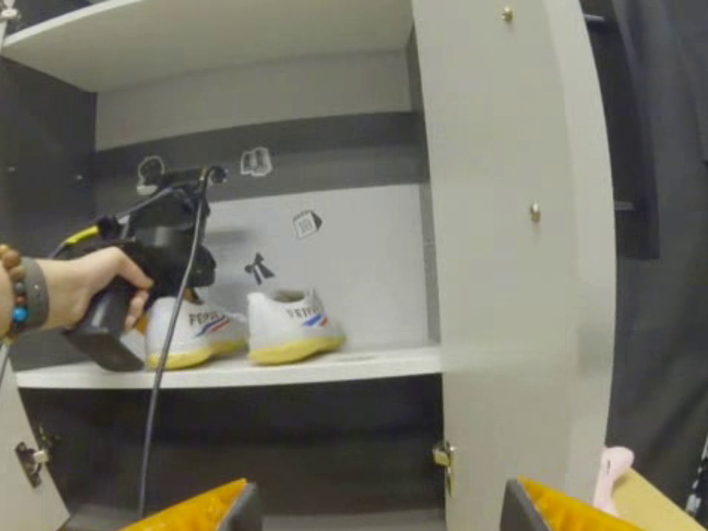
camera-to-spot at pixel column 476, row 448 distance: 29.3 centimetres
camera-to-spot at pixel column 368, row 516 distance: 43.5 centimetres
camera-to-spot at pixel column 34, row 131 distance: 50.0 centimetres
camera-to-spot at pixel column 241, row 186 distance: 68.8 centimetres
